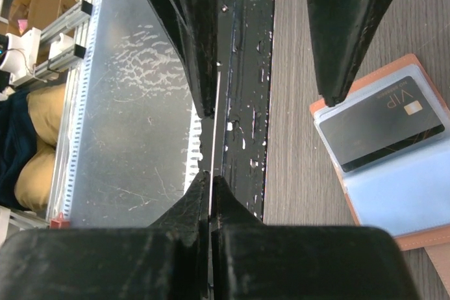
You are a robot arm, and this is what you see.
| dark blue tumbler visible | No. |
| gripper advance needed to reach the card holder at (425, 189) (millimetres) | 37 |
